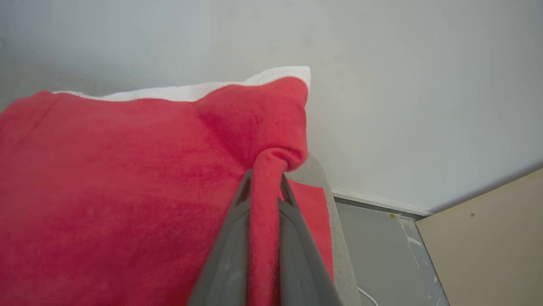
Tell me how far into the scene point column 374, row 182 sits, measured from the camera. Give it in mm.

Approximately 586 millimeters

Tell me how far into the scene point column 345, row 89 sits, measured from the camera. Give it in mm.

Approximately 375 millimeters

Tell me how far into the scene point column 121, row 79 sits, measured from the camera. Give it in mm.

Approximately 355 millimeters

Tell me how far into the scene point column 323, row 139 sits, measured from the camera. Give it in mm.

Approximately 465 millimeters

